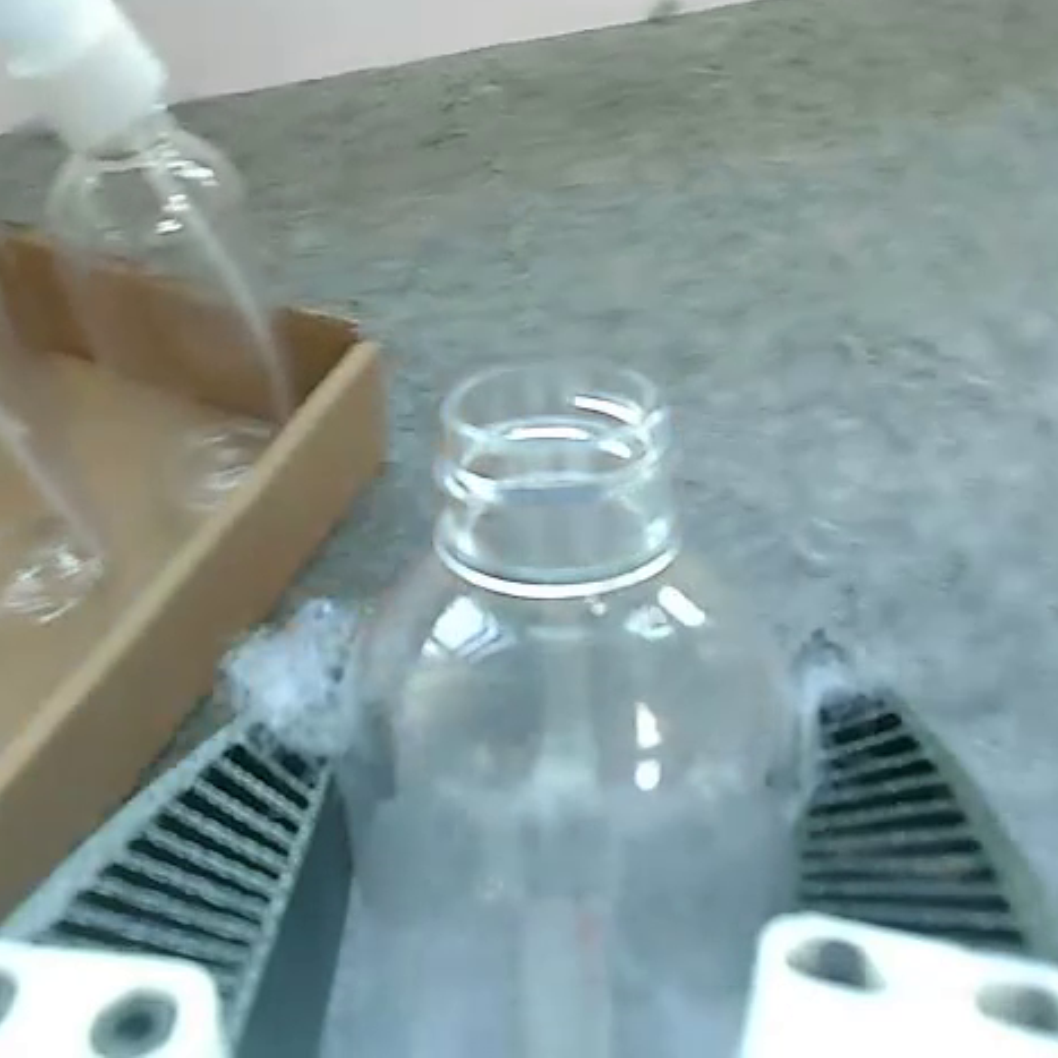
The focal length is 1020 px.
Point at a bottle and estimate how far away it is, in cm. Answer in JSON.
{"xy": [574, 764], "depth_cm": 10.7}
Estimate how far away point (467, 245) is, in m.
0.34
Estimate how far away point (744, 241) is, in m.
0.33
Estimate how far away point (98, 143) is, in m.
0.20
